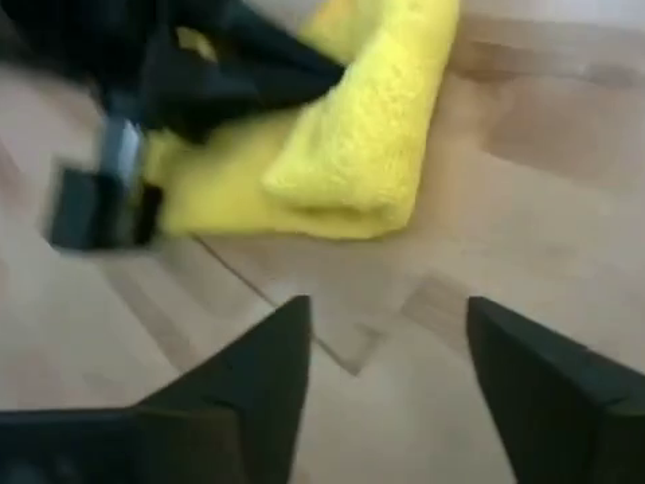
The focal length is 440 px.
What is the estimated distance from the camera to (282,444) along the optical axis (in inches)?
3.36

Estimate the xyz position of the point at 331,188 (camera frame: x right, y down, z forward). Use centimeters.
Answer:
(0.3, -1.8, 14.8)

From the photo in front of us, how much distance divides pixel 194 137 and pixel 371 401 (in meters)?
0.134

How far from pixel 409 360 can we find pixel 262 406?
0.072m

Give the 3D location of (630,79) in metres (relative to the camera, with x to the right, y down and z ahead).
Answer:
(0.098, -0.051, 0.129)

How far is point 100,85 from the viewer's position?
6.74 inches

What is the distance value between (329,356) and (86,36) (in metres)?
0.143

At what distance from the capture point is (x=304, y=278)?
0.167 m

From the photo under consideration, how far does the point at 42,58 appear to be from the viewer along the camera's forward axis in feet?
0.555

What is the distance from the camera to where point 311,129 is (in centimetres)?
16.4

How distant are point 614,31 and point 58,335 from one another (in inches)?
11.03

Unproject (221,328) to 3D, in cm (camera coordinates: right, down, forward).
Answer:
(-4.0, 3.5, 17.9)

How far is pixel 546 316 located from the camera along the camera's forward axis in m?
0.117

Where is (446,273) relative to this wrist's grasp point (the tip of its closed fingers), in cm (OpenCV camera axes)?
(2.0, -0.8, 3.0)

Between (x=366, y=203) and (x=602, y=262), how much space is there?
0.071 metres

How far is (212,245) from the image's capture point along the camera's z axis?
0.658 ft

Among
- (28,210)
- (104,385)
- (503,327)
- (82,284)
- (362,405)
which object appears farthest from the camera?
(28,210)

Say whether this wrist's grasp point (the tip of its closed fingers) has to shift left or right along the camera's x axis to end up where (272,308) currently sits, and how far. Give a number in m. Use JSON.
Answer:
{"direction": "left", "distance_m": 0.039}

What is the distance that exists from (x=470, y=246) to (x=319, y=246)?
0.191 feet

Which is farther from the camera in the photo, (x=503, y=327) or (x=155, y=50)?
(x=155, y=50)

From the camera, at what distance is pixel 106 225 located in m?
0.168

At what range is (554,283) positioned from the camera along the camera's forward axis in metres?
0.119

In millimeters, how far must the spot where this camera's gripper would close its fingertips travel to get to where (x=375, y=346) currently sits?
36

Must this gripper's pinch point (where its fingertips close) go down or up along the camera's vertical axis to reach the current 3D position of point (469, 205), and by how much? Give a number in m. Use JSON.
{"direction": "up", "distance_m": 0.030}

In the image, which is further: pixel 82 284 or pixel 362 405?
pixel 82 284

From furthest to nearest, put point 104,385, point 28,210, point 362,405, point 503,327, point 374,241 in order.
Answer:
point 28,210 > point 104,385 > point 374,241 > point 362,405 > point 503,327

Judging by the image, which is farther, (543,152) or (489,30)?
(489,30)
